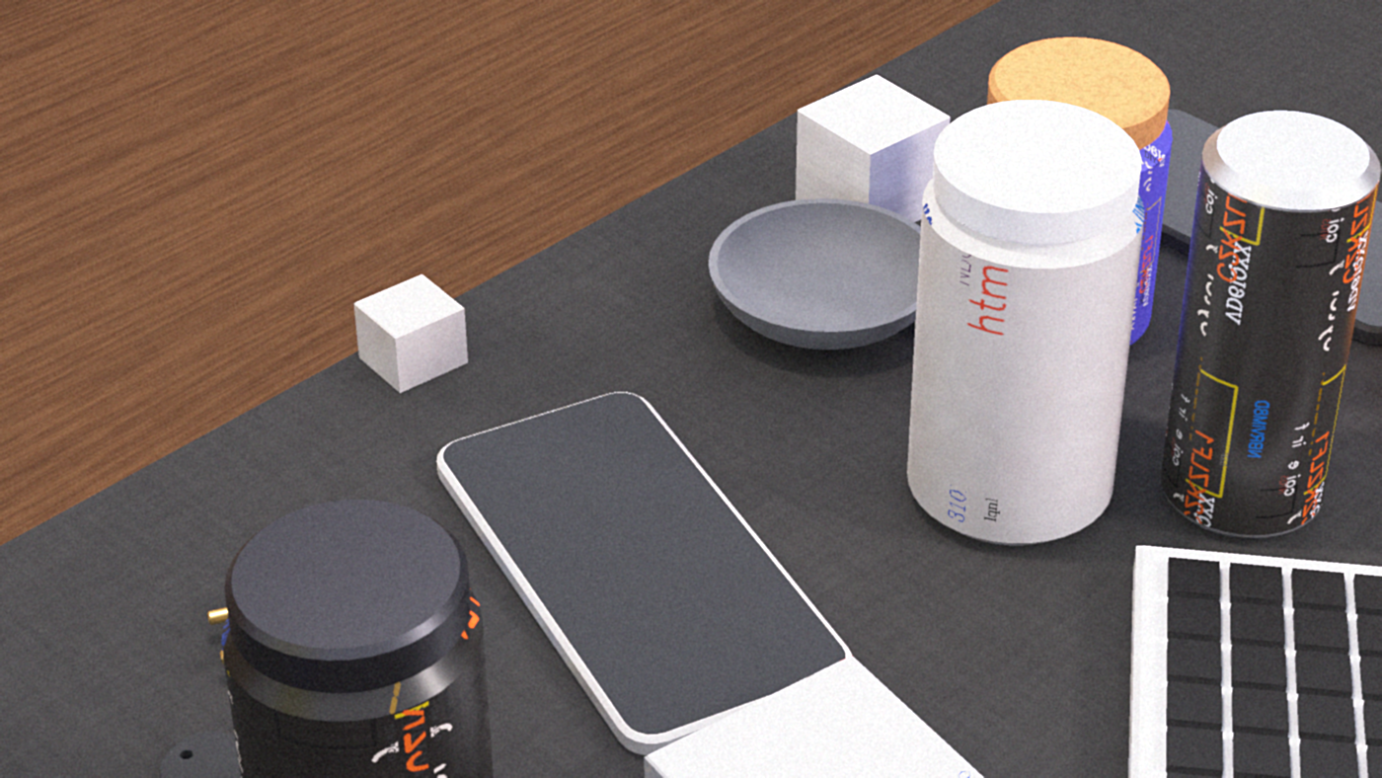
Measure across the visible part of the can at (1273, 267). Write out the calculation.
True span ≈ 13.9 cm
Opposite edges: (1229, 536), (1299, 113)
Span in the image = √((1299 − 1229)² + (536 − 113)²) = 429 px
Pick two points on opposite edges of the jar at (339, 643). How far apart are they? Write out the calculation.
True span ≈ 6.6 cm
Opposite edges: (222, 652), (483, 634)
Span in the image = √((483 − 222)² + (652 − 634)²) = 262 px
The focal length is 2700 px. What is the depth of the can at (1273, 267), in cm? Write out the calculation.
Depth = focal length × true span / span in the image = 2700 × 13.9 / 429 = 87.5 cm
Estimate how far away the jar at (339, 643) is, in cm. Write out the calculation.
Depth = focal length × true span / span in the image = 2700 × 6.6 / 262 = 68.0 cm
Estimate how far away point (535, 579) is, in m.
0.847
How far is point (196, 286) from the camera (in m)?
2.438
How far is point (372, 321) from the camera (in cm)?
93.3
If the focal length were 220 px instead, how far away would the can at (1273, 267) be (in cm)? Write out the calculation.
Depth = focal length × true span / span in the image = 220 × 13.9 / 429 = 7.1 cm
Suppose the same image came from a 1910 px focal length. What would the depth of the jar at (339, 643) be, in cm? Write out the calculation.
Depth = focal length × true span / span in the image = 1910 × 6.6 / 262 = 48.1 cm
